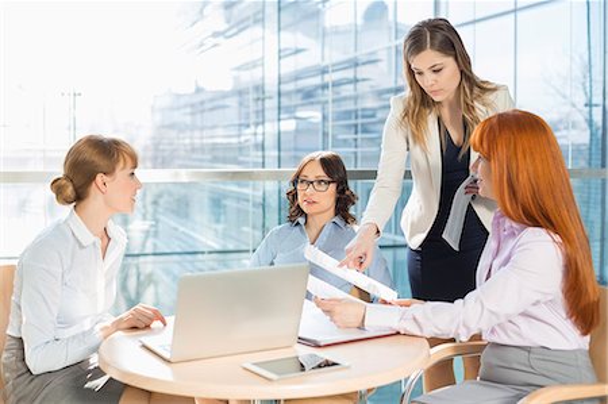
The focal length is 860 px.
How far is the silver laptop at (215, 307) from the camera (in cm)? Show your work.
Opposite edges: (141, 340), (300, 322)
Real size ≈ 37.2 cm
Size in the image = √((300 − 141)² + (340 − 322)²) = 160 px
Distance from the camera = focal length × real size ÷ size in the image = 860 × 37.2 ÷ 160 = 200.0 cm
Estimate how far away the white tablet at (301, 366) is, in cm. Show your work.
Opposite edges: (243, 364), (346, 366)
Real size ≈ 23.6 cm
Size in the image = √((346 − 243)² + (366 − 364)²) = 103 px
Distance from the camera = focal length × real size ÷ size in the image = 860 × 23.6 ÷ 103 = 197.0 cm
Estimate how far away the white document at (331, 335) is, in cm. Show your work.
Opposite edges: (304, 300), (397, 334)
Real size ≈ 26.2 cm
Size in the image = √((397 − 304)² + (334 − 300)²) = 99 px
Distance from the camera = focal length × real size ÷ size in the image = 860 × 26.2 ÷ 99 = 227.6 cm
